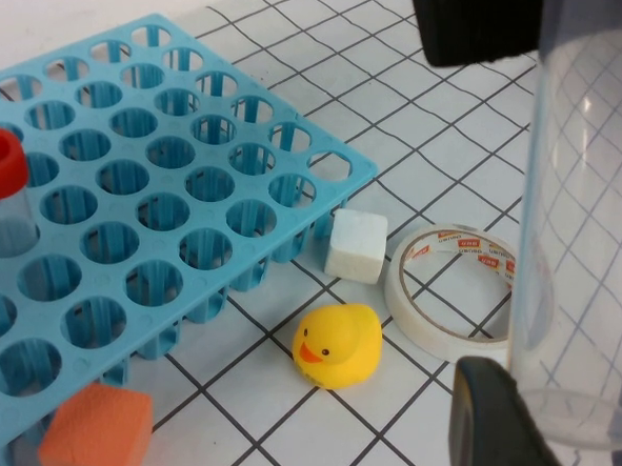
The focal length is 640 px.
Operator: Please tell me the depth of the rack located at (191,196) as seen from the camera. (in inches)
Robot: Maybe 12.7 in.
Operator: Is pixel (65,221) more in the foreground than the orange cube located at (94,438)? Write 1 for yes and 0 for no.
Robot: 0
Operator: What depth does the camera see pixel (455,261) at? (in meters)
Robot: It's about 0.403 m away.
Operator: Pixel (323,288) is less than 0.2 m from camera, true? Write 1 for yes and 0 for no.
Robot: 0
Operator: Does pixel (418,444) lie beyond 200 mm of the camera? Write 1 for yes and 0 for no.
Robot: 1
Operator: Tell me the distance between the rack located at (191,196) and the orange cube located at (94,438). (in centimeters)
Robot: Just about 12.2 cm.
